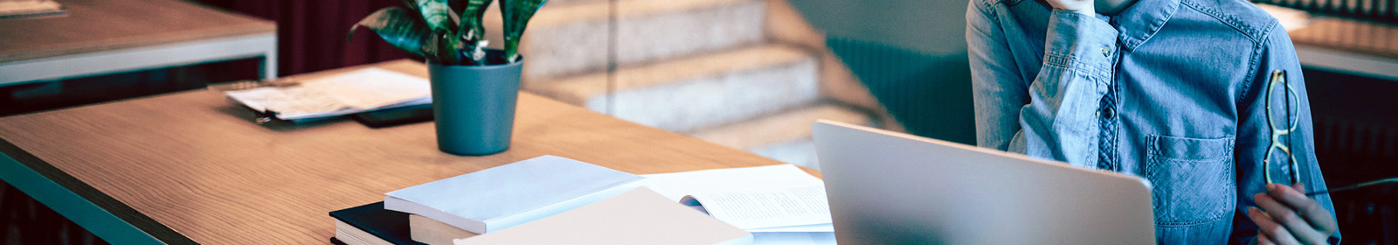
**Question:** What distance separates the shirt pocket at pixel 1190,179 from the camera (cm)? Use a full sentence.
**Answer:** The range from the camera to the shirt pocket at pixel 1190,179 is 144 centimeters.

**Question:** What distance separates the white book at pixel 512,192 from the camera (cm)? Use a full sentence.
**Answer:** The range from the camera to the white book at pixel 512,192 is 119 centimeters.

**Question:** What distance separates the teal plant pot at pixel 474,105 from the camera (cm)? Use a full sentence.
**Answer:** The range from the camera to the teal plant pot at pixel 474,105 is 144 centimeters.

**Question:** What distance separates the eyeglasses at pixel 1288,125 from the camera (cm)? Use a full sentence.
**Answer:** The range from the camera to the eyeglasses at pixel 1288,125 is 128 centimeters.

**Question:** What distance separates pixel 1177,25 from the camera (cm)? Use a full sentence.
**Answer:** The range from the camera to pixel 1177,25 is 141 centimeters.

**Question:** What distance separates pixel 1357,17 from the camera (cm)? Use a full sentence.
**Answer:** The range from the camera to pixel 1357,17 is 163 centimeters.

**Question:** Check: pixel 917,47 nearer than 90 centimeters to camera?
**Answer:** no

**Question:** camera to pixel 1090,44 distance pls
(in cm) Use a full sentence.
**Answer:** Pixel 1090,44 appears at a camera distance of 141 centimeters.

